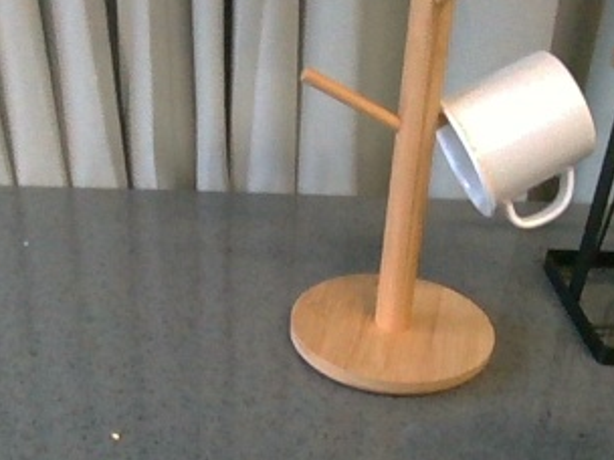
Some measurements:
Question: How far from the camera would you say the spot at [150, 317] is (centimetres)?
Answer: 52.8 centimetres

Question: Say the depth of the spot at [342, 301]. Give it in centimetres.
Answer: 53.7 centimetres

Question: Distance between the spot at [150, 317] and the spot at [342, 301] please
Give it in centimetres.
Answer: 12.8 centimetres

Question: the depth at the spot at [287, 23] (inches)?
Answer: 25.7 inches

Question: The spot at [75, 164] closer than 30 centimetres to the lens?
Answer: nope

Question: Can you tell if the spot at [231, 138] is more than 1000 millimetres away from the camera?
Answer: nope

